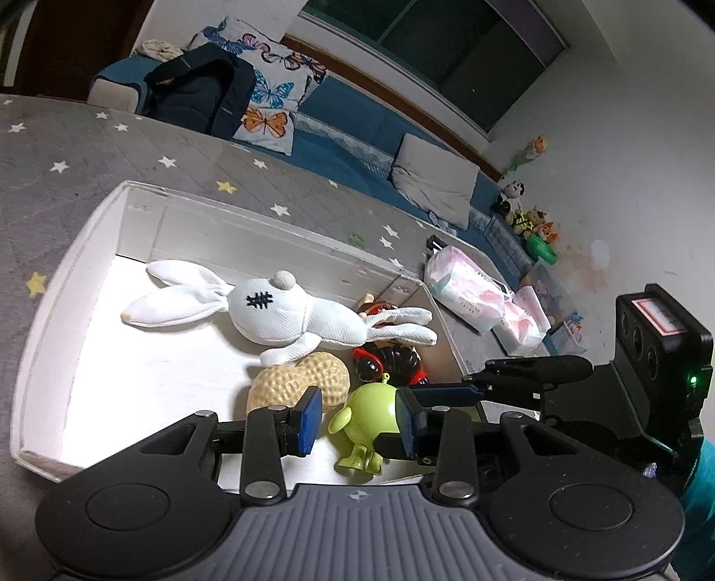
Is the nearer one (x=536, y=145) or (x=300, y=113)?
(x=300, y=113)

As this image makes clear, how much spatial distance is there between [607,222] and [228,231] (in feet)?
7.635

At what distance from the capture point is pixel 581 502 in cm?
4.7

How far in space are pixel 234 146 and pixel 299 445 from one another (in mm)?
466

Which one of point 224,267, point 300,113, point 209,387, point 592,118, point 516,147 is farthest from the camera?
point 516,147

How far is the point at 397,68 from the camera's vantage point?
1892 millimetres

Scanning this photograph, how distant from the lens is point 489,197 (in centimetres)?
223.3

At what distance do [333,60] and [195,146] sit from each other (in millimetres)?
1804

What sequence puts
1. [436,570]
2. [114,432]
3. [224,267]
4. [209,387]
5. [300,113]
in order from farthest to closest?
[300,113]
[224,267]
[209,387]
[114,432]
[436,570]

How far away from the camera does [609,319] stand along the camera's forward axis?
1.638 metres

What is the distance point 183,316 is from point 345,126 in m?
1.750

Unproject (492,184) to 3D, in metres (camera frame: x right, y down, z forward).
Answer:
(0.984, -0.969, 2.210)

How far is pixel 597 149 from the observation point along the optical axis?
1723 millimetres

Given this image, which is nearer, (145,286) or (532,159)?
(145,286)

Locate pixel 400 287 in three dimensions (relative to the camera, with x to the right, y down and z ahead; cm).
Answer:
(3.8, -2.6, 31.2)

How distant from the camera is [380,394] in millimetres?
215

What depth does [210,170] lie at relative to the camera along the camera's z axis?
0.353 m

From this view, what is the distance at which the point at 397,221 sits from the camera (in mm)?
577

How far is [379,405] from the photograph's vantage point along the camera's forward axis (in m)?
0.211

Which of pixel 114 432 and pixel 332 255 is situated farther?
pixel 332 255

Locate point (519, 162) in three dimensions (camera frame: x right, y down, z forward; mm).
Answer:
(1304, -1250, 2292)

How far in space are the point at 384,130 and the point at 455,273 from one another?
1.600 meters

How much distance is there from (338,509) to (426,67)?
285.7cm
